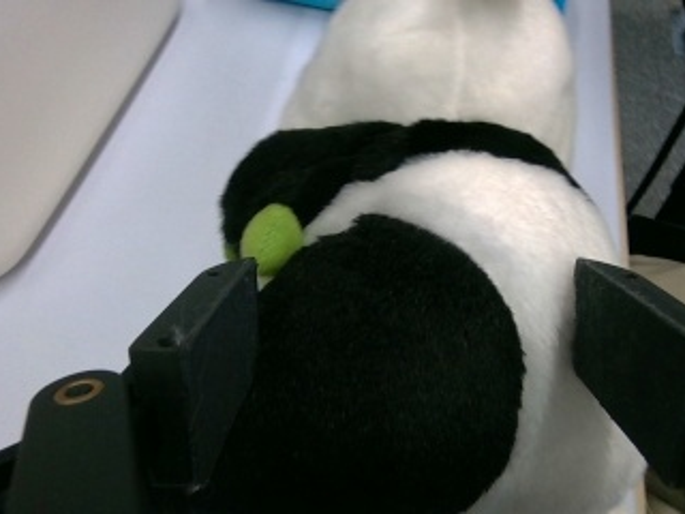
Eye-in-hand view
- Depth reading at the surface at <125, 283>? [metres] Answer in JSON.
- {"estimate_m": 0.252}
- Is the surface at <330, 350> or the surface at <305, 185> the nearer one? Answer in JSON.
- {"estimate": "surface at <330, 350>"}
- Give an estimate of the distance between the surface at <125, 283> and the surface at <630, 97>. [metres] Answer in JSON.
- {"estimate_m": 1.282}
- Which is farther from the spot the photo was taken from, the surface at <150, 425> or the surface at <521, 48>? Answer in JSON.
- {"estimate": "surface at <521, 48>"}
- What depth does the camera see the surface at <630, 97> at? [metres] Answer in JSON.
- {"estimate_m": 1.123}
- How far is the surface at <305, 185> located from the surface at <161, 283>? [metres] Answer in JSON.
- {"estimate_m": 0.148}
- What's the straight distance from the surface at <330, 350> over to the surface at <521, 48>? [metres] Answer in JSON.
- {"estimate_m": 0.116}
